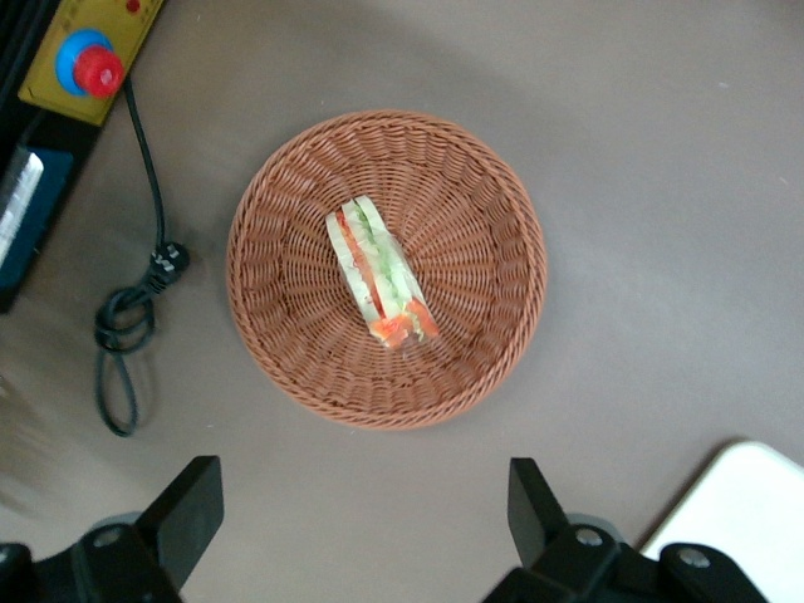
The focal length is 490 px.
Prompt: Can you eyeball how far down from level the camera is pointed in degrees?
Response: 82

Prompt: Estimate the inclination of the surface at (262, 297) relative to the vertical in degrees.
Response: 32

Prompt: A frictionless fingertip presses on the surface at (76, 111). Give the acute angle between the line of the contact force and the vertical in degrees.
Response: 87

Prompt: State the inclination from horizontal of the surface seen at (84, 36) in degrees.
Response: 83

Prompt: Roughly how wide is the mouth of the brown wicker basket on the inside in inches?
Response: 10.7

